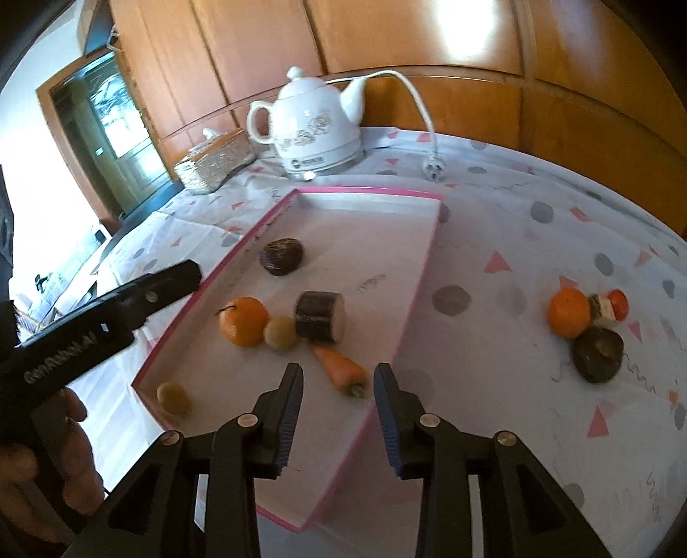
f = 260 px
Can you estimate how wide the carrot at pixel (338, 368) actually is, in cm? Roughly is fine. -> about 2 cm
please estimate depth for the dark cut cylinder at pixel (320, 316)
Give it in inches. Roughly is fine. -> about 7 in
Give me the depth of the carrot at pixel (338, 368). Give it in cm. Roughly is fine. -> about 17 cm
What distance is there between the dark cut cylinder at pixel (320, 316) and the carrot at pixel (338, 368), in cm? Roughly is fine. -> about 4 cm
